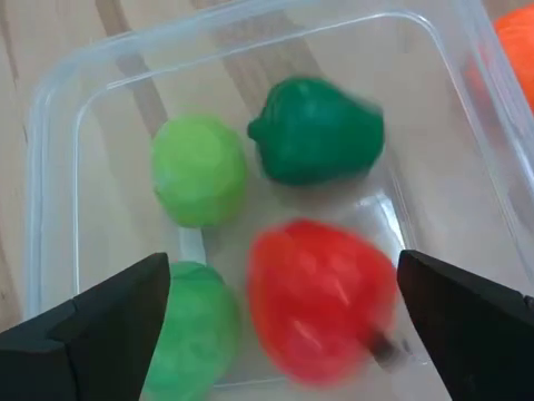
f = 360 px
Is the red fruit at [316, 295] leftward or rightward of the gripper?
Right, judging by the image.
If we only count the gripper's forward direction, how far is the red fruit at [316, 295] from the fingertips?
About 1.0 centimetres along the axis.
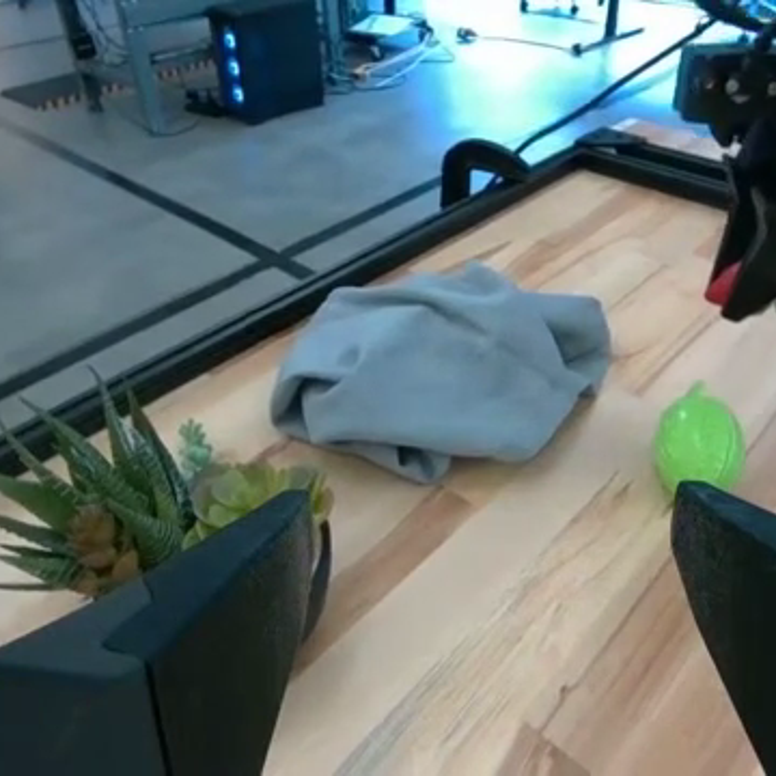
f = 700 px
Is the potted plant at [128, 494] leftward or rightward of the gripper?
Left, judging by the image.
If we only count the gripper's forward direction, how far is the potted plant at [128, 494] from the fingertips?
About 15.1 centimetres along the axis.
